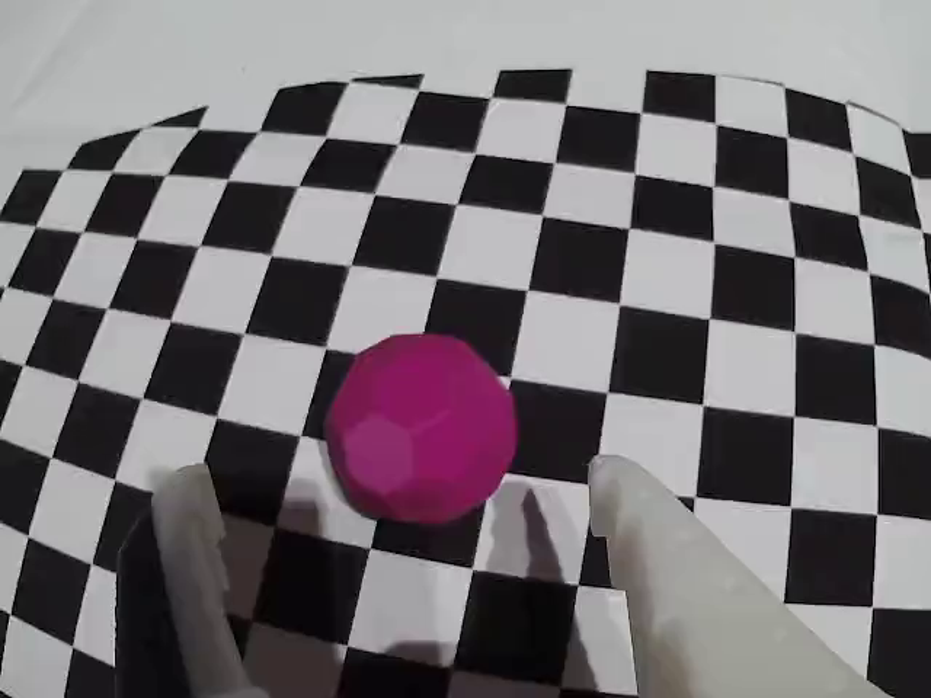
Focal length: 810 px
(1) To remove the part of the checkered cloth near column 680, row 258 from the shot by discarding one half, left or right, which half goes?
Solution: right
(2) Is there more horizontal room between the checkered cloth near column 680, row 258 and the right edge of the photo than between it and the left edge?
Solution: no
